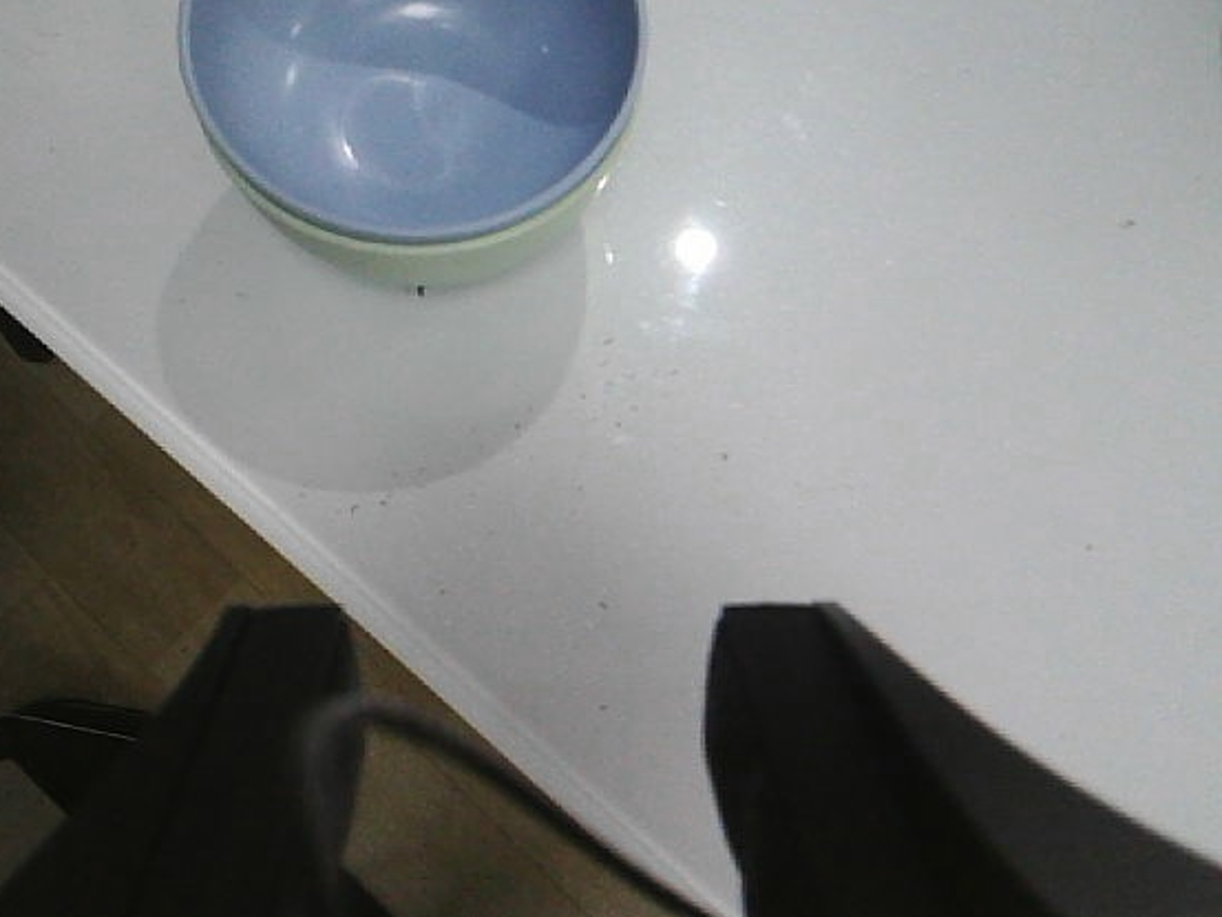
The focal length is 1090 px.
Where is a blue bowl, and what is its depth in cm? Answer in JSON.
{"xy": [409, 60], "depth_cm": 37.2}
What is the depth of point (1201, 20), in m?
0.411
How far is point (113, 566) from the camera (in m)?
1.029
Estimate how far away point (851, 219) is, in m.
0.373
